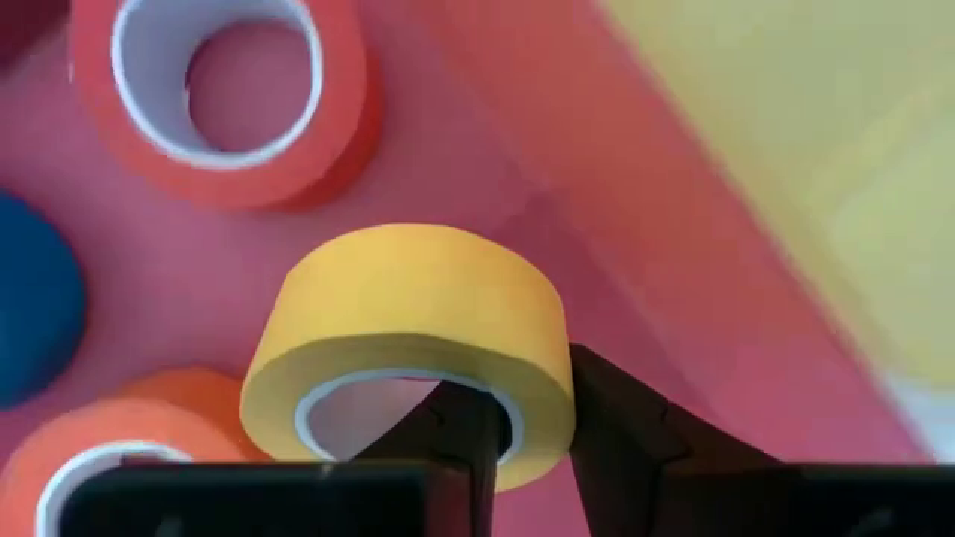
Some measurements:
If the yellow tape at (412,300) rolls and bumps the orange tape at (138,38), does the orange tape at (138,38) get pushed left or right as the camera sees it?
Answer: left
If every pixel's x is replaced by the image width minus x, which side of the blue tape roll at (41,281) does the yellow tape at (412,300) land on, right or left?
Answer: left
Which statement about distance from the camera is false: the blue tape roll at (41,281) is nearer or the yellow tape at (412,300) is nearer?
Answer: the blue tape roll is nearer
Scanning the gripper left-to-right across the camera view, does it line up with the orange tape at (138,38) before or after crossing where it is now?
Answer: before
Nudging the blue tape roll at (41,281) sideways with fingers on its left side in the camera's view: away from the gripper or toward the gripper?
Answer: toward the gripper
